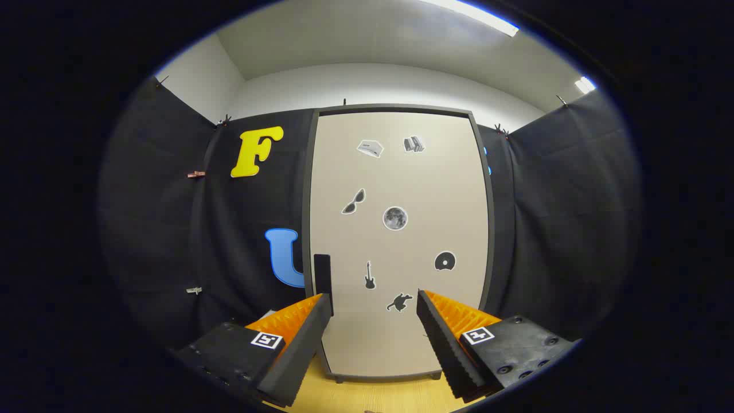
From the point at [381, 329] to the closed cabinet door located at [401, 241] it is 22.2 cm.
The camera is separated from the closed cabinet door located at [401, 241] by 33.8 cm.
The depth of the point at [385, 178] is 35.2 cm.
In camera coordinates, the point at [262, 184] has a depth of 79.7 cm.
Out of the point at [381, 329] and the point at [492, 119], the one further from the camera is the point at [492, 119].
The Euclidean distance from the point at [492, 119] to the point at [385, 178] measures 134.1 cm.
